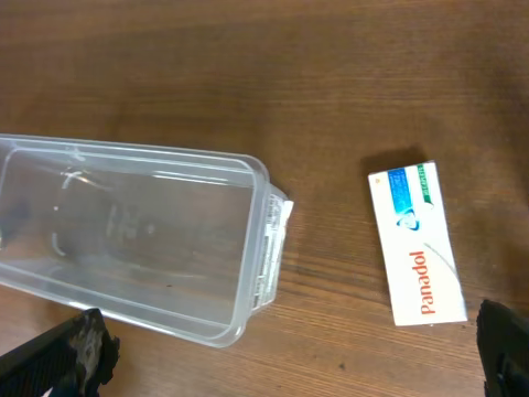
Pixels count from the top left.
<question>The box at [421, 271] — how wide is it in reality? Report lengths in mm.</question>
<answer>The box at [421, 271] measures 49 mm across.</answer>
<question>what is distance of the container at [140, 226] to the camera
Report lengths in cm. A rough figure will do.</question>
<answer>The container at [140, 226] is at a depth of 39 cm.</answer>
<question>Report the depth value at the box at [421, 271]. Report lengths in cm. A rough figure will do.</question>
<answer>The box at [421, 271] lies at roughly 27 cm from the camera.</answer>
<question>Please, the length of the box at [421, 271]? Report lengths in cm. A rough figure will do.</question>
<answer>The physical length of the box at [421, 271] comes to roughly 12 cm.</answer>
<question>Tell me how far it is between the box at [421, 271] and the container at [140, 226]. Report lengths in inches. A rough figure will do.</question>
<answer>Between the box at [421, 271] and the container at [140, 226], the distance is 11 in.</answer>
